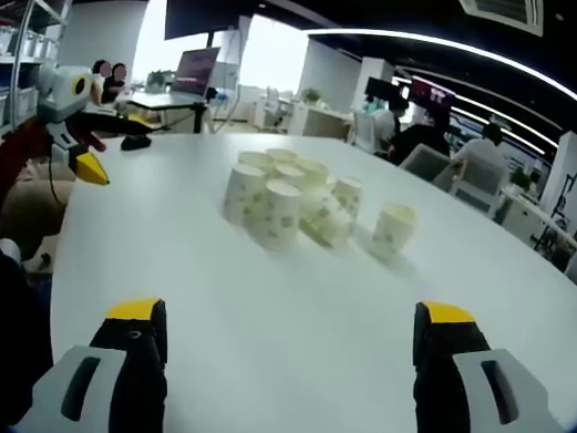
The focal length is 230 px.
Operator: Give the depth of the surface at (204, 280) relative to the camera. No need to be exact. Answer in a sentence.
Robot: The photo places the surface at (204, 280) at a depth of 26 cm.
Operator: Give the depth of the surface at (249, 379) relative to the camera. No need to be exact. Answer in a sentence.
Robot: The photo places the surface at (249, 379) at a depth of 17 cm.
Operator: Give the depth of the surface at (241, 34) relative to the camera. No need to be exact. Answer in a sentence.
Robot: The photo places the surface at (241, 34) at a depth of 386 cm.
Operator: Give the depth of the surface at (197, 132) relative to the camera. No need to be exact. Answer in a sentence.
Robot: The photo places the surface at (197, 132) at a depth of 105 cm.
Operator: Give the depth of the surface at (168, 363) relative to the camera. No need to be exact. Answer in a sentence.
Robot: The photo places the surface at (168, 363) at a depth of 16 cm.
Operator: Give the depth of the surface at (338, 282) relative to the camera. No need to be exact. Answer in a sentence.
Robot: The photo places the surface at (338, 282) at a depth of 30 cm.
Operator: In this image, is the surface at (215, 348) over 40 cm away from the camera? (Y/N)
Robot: N
